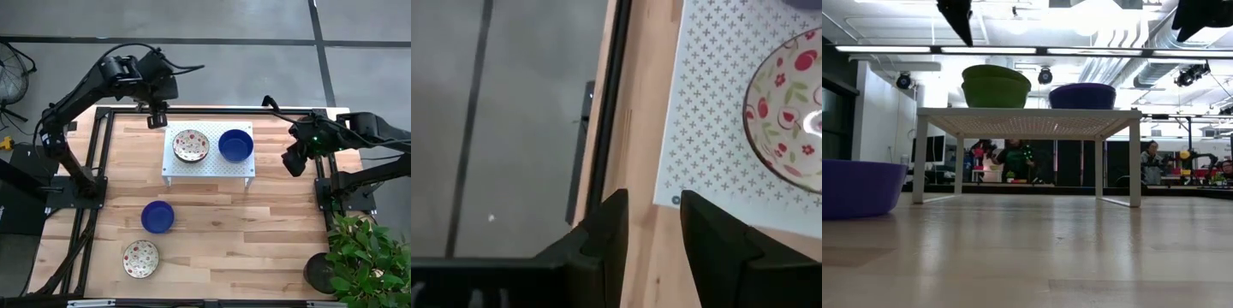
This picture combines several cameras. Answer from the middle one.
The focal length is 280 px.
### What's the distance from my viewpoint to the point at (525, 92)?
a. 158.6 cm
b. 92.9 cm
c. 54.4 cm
a

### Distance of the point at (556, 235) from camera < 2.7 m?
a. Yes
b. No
a

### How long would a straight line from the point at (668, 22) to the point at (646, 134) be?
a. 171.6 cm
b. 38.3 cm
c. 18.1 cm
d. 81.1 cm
c

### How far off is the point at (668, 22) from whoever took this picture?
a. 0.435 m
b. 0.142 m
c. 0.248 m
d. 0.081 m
a

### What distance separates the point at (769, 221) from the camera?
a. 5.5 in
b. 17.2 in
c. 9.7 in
c

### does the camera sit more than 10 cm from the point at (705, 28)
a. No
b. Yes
b

